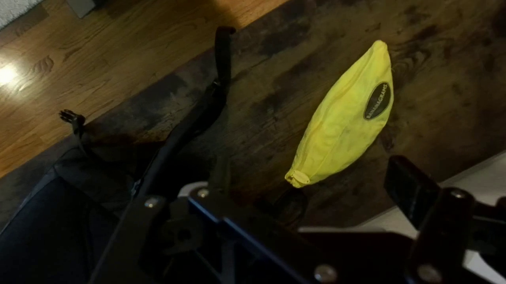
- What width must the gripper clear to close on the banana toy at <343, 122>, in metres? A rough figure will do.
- 0.09 metres
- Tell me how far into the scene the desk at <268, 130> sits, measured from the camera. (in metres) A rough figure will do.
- 0.42 metres
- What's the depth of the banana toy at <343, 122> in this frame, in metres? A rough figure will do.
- 0.37 metres
